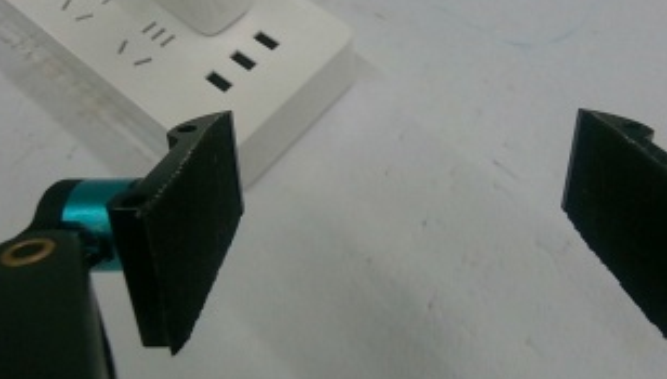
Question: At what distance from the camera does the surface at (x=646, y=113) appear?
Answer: 20.8 cm

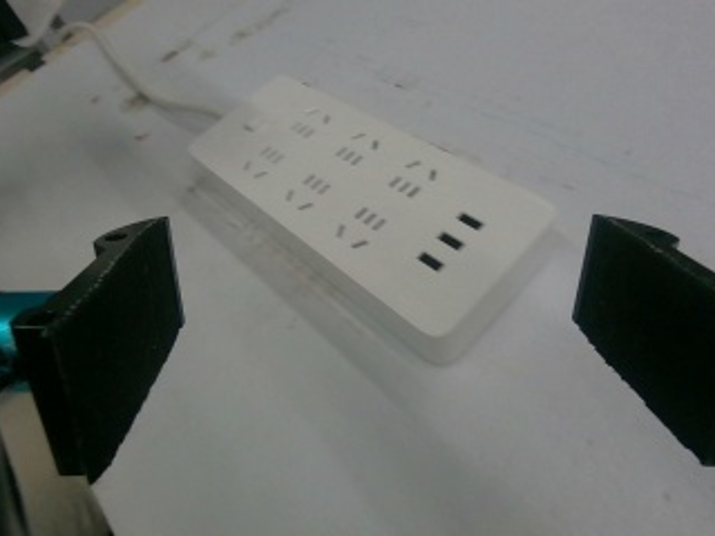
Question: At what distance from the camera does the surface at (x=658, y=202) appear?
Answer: 24.4 cm

